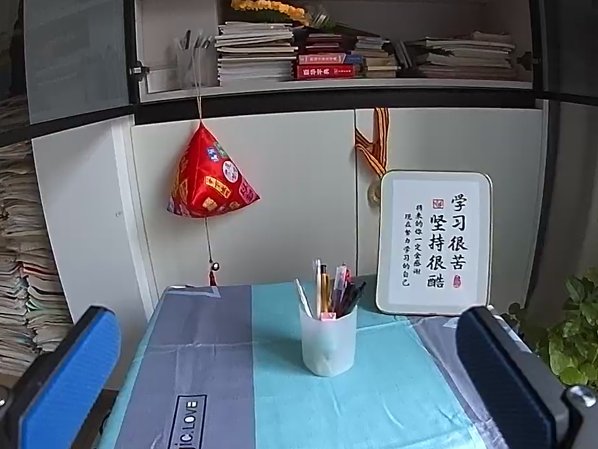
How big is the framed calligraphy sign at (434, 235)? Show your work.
True size ≈ 24.0 cm
Edges: (431, 315), (438, 171)
Size in pixels = √((438 - 431)² + (315 - 171)²) = 144 px
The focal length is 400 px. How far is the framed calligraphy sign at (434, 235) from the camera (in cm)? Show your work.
Depth = focal length × true size / size in pixels = 400 × 24.0 / 144 = 66.7 cm
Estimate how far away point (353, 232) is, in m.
0.971
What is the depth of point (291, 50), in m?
0.908
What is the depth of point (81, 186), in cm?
84.9
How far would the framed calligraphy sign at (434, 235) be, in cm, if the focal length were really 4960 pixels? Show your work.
Depth = focal length × true size / size in pixels = 4960 × 24.0 / 144 = 826.7 cm
